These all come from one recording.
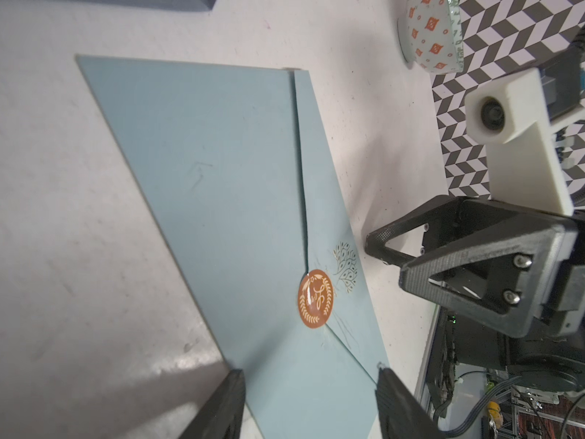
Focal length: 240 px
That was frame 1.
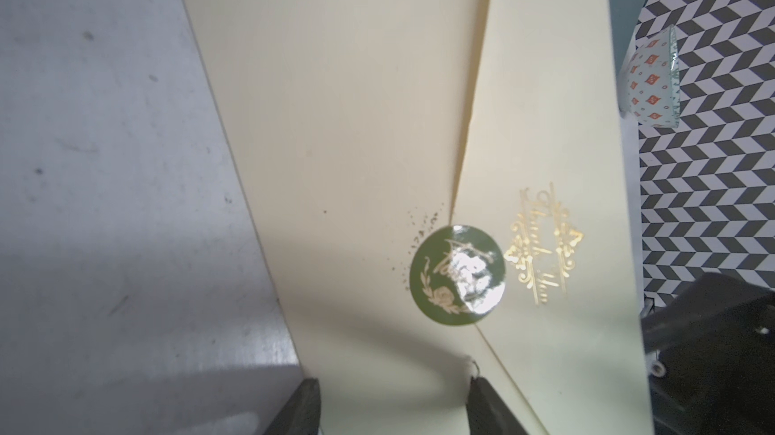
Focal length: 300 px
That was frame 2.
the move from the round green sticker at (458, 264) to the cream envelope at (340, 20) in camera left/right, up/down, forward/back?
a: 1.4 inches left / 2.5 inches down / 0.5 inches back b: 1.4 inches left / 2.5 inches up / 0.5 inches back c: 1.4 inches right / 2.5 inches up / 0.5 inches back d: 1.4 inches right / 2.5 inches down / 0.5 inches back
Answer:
b
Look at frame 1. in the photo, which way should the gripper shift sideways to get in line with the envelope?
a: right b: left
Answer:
b
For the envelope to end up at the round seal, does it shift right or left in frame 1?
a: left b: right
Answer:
b
